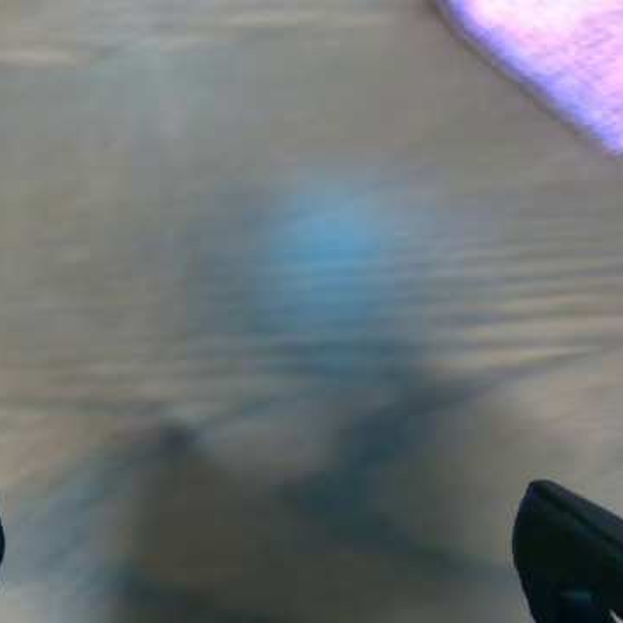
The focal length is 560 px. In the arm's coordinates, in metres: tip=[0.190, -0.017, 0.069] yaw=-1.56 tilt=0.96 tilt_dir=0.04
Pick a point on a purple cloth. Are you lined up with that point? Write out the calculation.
Purple cloth: at (616, 59)
Spot straight below the gripper: (250, 557)
Gap right in the image: about 0.156 m
Gap up in the image: about 0.195 m
Image right, in the arm's axes = (cos(yaw), sin(yaw)) = (cos(-1.56), sin(-1.56)) = (0.011, -1.000)
Image up, in the arm's axes = (-sin(yaw), cos(yaw)) = (1.000, 0.011)
Move = gap right * image right + gap up * image up = 0.156 * (0.011, -1.000) + 0.195 * (1.000, 0.011) = (0.197, -0.154) m
Target = tip + move = (0.190, -0.017) + (0.197, -0.154) = (0.387, -0.171) m
Length of the move = sqrt(0.197^2 + (-0.154)^2) = 0.250 m
Lined up (within 0.02 m)? 0.250 >= 0.02, so no
